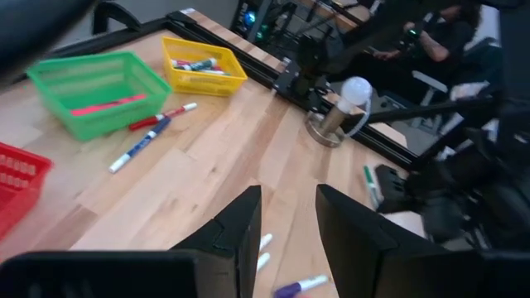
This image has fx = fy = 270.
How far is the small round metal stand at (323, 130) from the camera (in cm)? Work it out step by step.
True size ≈ 9.6 cm
Endpoints: (306, 117), (340, 142)
Apparent size = √((340 − 306)² + (142 − 117)²) = 42 px
Depth = focal length × true size ÷ apparent size = 270 × 9.6 ÷ 42 = 61.7 cm
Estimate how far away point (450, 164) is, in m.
0.400
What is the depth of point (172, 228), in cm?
33.2
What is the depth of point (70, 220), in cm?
28.9
